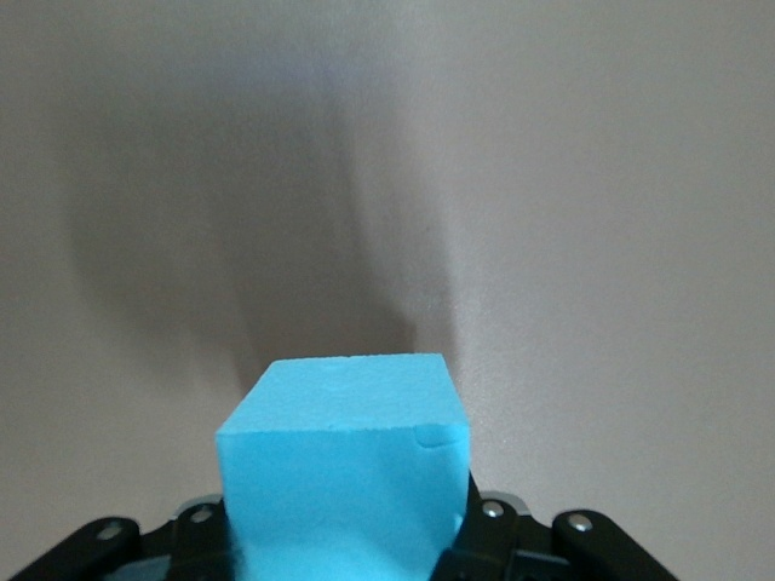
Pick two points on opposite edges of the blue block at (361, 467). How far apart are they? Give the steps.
True size ~ 5.8 cm
Opposite edges: (220, 467), (468, 467)
Apparent size = 468 - 220 = 248 px
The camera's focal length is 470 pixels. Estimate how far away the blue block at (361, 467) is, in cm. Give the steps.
Distance = focal length * true size / apparent size = 470 * 5.8 / 248 = 11.0 cm
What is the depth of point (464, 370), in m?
0.198
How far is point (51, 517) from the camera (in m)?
0.193
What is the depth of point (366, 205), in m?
0.186
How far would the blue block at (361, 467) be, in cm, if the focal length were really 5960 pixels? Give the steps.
Distance = focal length * true size / apparent size = 5960 * 5.8 / 248 = 139.4 cm
